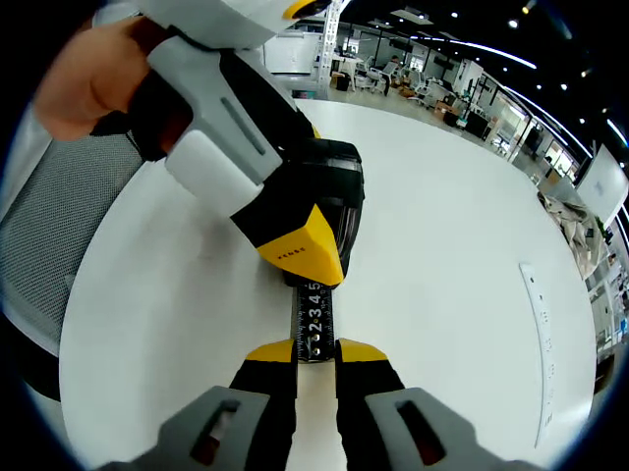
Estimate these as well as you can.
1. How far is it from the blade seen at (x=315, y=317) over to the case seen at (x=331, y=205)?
Somewhere around 6.7 cm.
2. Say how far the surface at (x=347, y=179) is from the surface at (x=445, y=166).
Approximately 31.0 cm.
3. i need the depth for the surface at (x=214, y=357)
Close to 11.1 cm.
